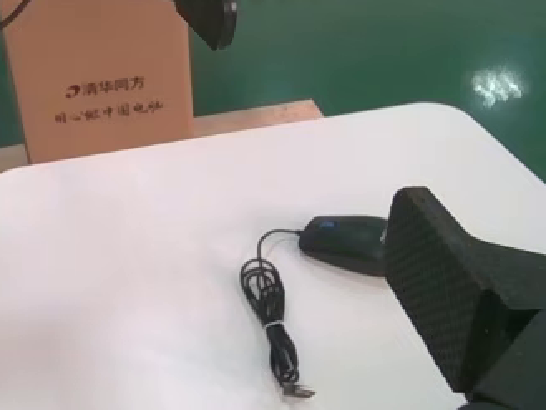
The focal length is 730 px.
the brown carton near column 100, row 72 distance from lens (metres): 1.32
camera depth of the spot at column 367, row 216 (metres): 0.68
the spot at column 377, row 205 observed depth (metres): 0.72
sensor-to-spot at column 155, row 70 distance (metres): 1.36
